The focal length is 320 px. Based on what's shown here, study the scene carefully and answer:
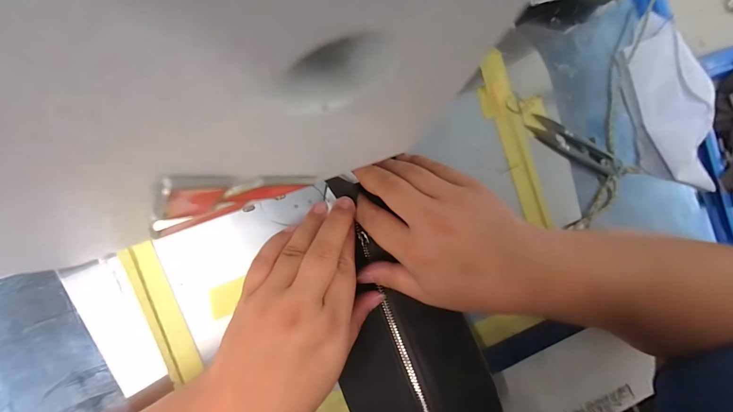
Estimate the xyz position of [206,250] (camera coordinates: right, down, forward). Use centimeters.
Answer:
(-12.9, 3.6, 26.0)

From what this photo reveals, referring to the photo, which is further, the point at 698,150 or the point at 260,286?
the point at 698,150

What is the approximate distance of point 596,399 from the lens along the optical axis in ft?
1.126

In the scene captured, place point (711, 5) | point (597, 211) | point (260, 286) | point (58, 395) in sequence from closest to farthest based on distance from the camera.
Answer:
point (260, 286)
point (58, 395)
point (597, 211)
point (711, 5)

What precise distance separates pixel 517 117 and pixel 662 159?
0.168m

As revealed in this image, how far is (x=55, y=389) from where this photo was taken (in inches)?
9.54

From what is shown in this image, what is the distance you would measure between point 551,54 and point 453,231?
0.752ft

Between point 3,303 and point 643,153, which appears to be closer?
point 3,303

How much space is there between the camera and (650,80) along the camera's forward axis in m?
0.325

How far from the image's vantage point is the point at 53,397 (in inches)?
9.53

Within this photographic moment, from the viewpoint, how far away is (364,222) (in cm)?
24.5

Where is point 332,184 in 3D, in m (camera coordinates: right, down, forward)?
(-0.027, -0.017, 0.255)

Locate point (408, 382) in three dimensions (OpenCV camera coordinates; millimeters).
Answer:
(35, 144, 265)

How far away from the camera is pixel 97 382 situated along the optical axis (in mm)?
244

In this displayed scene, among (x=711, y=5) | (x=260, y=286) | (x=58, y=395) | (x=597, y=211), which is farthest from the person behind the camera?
(x=711, y=5)

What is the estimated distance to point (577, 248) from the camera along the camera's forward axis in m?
0.247

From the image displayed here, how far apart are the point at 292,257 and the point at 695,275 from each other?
0.309m

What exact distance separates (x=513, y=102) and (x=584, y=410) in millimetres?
327

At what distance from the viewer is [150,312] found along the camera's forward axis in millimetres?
249

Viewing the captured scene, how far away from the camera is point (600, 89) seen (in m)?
0.327

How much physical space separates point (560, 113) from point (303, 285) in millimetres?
294

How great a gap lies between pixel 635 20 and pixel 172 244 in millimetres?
479
